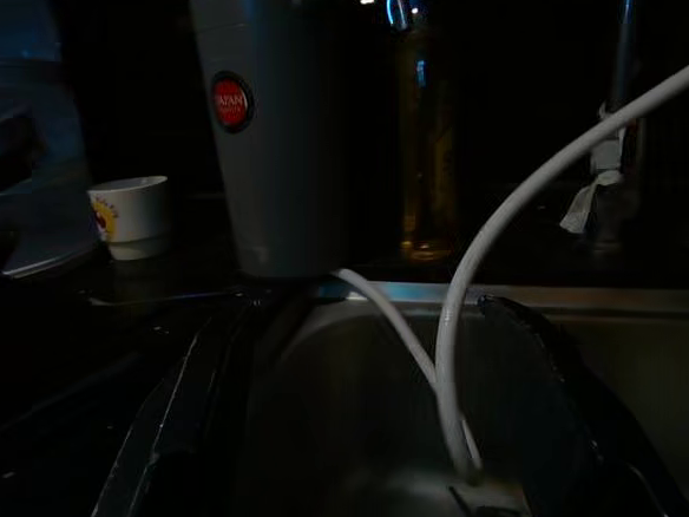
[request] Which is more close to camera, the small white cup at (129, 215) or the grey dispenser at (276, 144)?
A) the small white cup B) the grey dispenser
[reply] B
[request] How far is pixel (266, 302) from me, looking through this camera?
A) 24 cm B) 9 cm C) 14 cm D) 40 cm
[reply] D
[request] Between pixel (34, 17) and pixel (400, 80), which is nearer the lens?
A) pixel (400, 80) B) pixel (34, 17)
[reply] A
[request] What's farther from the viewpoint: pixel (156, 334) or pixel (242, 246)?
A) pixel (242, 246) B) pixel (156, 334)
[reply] A
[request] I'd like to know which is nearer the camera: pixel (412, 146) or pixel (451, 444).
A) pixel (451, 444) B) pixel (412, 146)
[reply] A
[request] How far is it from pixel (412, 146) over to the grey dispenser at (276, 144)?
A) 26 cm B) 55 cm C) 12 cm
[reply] C
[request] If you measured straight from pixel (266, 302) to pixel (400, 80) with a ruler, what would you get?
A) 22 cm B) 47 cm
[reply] A
